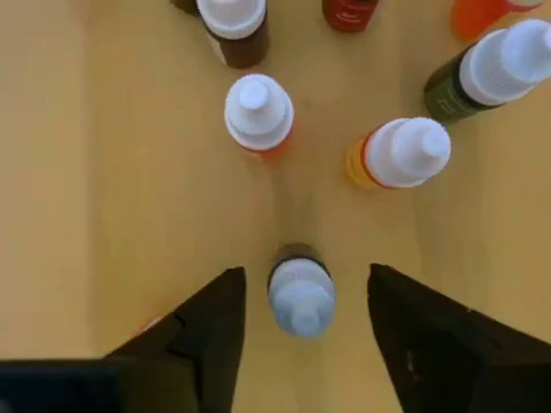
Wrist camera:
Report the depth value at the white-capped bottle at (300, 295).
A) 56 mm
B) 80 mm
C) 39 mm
B)

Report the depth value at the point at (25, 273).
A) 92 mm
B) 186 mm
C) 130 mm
C)

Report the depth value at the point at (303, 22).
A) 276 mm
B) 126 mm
B)

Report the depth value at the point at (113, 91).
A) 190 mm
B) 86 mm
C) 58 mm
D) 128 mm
D)

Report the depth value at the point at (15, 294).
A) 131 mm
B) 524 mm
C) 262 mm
A)

